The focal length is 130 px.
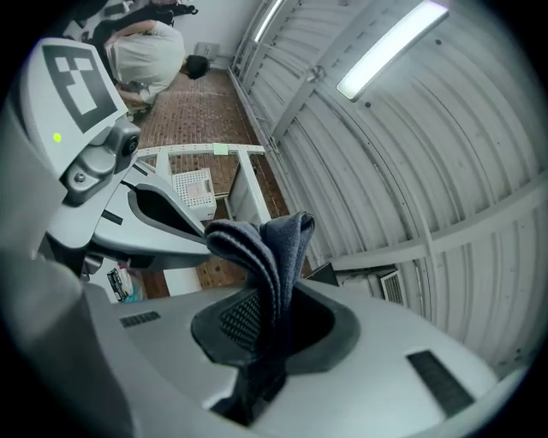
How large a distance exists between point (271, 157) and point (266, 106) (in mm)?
1334

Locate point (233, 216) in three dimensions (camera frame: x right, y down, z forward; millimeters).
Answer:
(-395, 7, 1123)

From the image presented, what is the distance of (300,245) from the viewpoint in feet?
0.31

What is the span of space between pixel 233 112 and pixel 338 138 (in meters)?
1.84

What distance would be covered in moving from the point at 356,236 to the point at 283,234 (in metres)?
1.46

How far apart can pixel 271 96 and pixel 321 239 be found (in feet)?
8.46

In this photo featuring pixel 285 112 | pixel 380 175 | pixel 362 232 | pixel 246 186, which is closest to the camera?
pixel 246 186

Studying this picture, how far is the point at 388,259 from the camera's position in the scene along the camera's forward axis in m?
0.83

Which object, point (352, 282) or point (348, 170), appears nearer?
point (352, 282)

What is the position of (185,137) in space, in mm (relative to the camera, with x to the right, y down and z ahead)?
(-1147, -983, 1266)

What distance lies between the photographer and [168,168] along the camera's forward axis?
0.47 m

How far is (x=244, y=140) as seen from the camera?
1.69 meters

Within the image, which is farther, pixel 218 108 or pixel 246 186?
pixel 218 108

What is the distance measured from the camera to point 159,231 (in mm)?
70

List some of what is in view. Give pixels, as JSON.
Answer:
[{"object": "cloth", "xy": [270, 244]}]

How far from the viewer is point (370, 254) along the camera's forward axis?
41.14 inches

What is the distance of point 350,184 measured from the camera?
4.012 feet

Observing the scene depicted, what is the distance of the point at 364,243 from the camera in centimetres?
119.9
